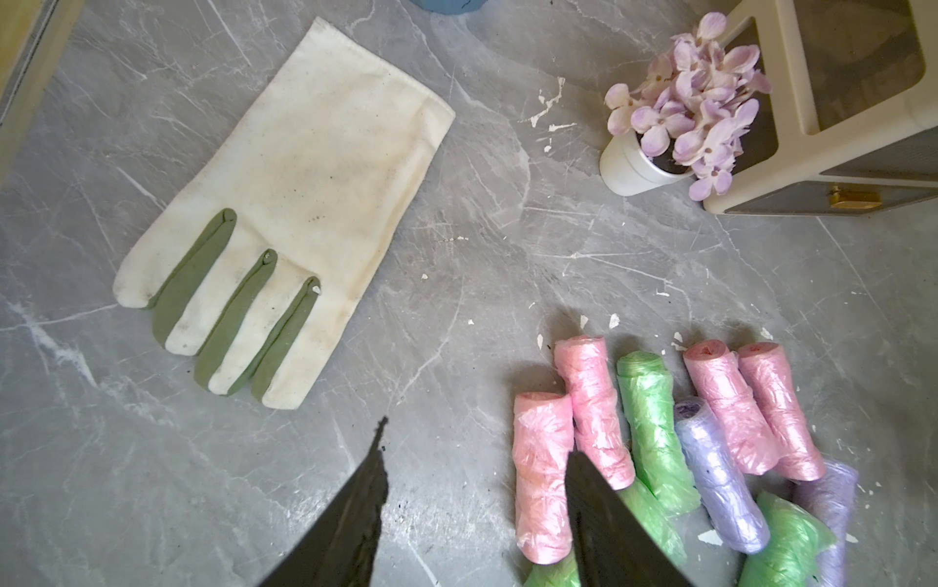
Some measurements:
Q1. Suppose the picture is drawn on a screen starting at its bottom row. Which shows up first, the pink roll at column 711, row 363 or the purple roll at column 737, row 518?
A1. the purple roll

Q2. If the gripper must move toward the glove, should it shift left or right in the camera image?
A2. left

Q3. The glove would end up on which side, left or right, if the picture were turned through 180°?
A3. right

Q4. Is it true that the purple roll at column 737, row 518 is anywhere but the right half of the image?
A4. no

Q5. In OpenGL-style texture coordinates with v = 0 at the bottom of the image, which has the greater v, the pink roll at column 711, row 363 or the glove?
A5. the glove

